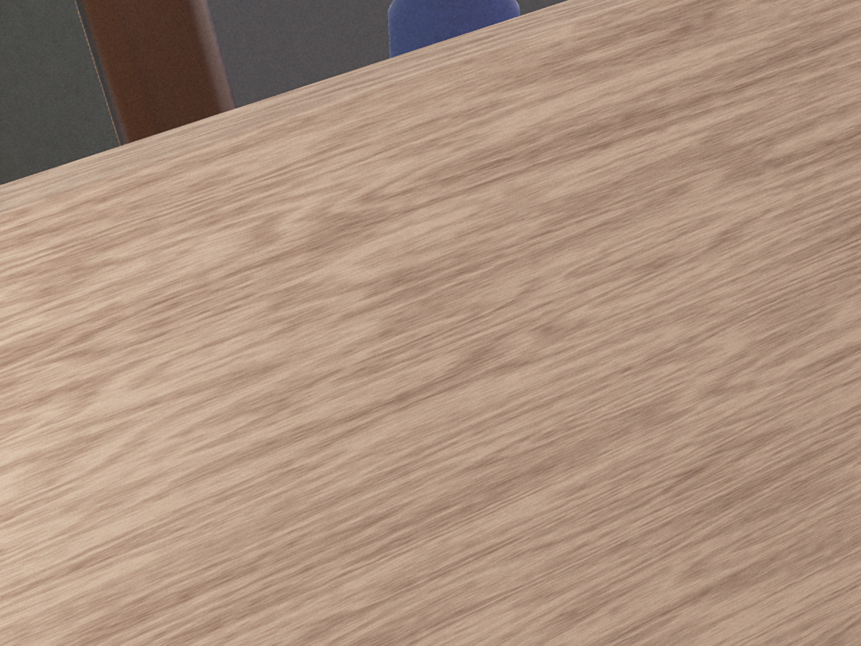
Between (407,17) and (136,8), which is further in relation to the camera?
(407,17)

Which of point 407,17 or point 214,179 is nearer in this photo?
point 214,179

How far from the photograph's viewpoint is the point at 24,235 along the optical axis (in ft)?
2.904

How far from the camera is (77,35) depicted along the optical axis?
2692mm

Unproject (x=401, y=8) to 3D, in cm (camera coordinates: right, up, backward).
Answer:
(-1.9, 20.6, -168.8)

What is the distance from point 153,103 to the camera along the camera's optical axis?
1282mm

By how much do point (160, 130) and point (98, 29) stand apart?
0.060 meters

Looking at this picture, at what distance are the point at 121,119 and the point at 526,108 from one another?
342 millimetres

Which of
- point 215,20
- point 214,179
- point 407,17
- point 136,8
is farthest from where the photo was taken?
point 215,20

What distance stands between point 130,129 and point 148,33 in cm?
5.6

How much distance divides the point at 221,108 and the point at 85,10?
8.5cm

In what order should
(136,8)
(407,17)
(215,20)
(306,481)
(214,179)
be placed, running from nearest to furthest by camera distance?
(214,179), (306,481), (136,8), (407,17), (215,20)

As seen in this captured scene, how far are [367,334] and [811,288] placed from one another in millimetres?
260

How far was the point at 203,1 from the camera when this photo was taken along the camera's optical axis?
4.216 feet

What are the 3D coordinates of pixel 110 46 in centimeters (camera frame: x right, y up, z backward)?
(-15.8, 13.7, -127.1)

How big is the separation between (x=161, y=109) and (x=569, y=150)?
31.2 centimetres

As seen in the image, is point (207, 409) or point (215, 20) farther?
point (215, 20)

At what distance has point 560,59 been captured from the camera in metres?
1.018

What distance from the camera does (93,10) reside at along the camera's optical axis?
49.71 inches

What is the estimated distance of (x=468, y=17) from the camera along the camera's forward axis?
5.481 feet

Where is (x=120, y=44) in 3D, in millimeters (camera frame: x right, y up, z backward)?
(-153, 137, -1268)

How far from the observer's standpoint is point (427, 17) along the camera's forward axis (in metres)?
1.673

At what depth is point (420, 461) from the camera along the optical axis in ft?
3.443
